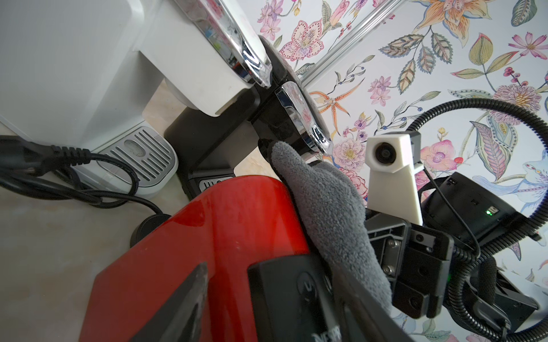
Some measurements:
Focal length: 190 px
The white machine at <88, 56> lies ahead of the gripper tips, along the gripper axis, by 11.6 centimeters.
In the pointing direction, the distance still to close between the jaws and the grey cloth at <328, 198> is 3.0 centimeters.
The alignment correction needed for the white machine at <88, 56> in the end effector's frame is 15.0 centimeters left and 9.3 centimeters up.
To center the grey cloth on the tool axis, the gripper moves 3.3 centimeters right and 2.2 centimeters up.
